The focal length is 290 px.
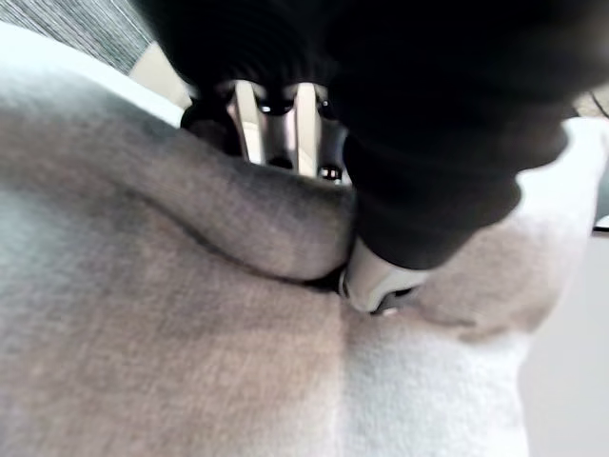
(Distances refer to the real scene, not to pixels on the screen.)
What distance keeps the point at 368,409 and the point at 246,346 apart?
0.168 feet

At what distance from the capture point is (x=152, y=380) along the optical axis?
9.3cm

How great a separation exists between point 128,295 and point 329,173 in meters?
0.088

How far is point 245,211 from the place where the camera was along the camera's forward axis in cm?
9.6

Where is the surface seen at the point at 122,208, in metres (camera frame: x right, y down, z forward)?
(-0.068, -0.010, 0.103)

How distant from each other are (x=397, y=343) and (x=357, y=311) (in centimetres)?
2.1

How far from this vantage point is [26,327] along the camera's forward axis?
86 millimetres

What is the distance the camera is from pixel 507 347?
5.00 inches

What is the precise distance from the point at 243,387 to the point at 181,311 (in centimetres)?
3.4

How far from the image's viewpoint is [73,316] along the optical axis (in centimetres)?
9.1

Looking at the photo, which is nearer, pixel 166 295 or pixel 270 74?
pixel 270 74

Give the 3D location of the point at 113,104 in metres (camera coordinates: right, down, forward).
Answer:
(-0.064, -0.043, 0.093)

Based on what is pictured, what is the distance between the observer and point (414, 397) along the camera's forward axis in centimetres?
11.1

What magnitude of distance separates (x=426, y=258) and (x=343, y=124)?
4.3 centimetres

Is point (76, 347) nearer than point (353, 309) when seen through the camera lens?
Yes

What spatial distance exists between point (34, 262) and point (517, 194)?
0.138 meters

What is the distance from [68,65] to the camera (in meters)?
0.093

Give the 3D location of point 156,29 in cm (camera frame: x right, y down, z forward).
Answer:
(-3.7, -4.9, 6.8)

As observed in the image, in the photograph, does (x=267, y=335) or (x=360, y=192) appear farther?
(x=267, y=335)

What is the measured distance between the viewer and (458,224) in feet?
0.215

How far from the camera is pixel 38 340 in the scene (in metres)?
0.085
